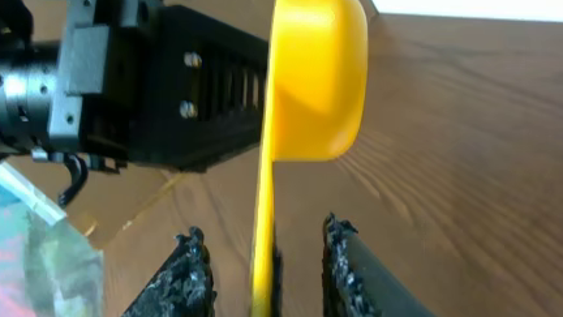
where's the yellow scoop seen at (316, 84) from the tool tip, lateral vertical and depth
In m, please. Positive means right and down and forward.
+0.019, -0.027, +0.046
